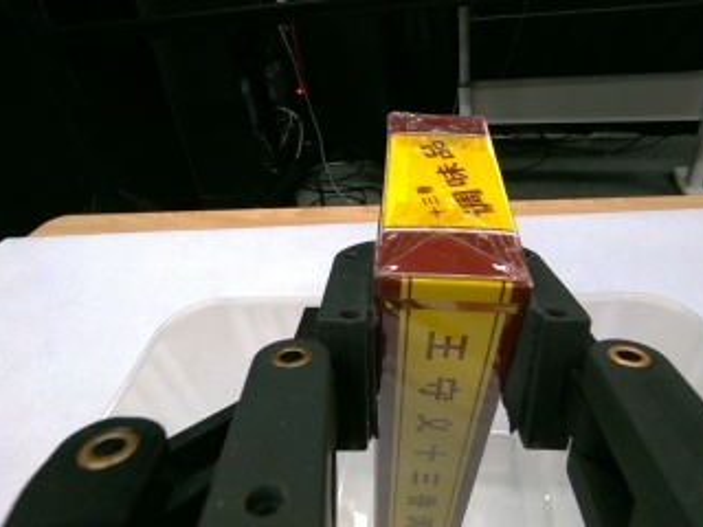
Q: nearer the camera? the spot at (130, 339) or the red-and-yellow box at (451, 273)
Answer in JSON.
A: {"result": "red-and-yellow box at (451, 273)"}
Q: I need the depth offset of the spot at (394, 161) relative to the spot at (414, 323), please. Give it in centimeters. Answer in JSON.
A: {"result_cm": 2.4}
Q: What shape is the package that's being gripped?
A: A tall rectangular box
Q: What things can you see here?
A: Gripper fingers, a printed box, a clear plastic bin, a white-covered table, cables
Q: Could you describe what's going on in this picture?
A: A black robotic gripper is holding a narrow printed carton upright over a translucent plastic bin. The bin sits on a table with a white covering, and the background is dark with some loose cables.
